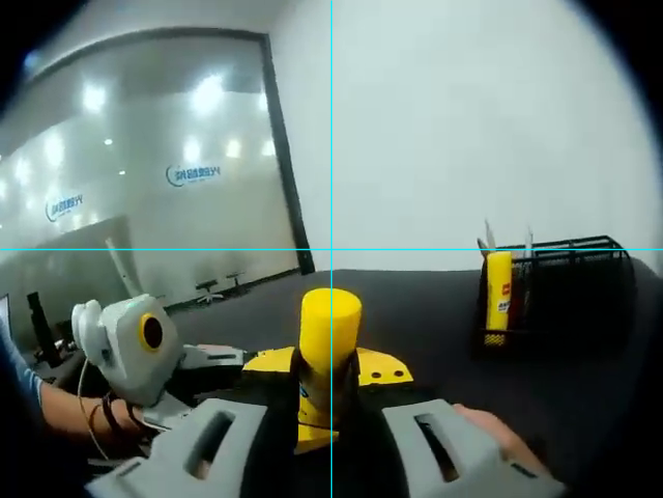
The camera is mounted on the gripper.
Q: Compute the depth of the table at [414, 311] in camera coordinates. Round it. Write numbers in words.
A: fourteen inches
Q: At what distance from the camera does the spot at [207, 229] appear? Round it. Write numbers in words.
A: thirty inches
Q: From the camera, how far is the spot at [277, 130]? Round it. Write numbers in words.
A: thirty-eight inches
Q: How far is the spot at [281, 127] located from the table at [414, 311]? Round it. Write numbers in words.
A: forty inches
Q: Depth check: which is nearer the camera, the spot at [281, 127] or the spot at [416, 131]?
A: the spot at [416, 131]
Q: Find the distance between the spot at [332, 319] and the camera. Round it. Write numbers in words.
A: four inches
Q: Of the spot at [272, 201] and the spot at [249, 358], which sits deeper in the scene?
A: the spot at [272, 201]
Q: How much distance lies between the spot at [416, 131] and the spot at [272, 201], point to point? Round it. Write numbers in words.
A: twenty-seven inches
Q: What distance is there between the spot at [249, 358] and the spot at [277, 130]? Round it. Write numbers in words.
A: forty-two inches
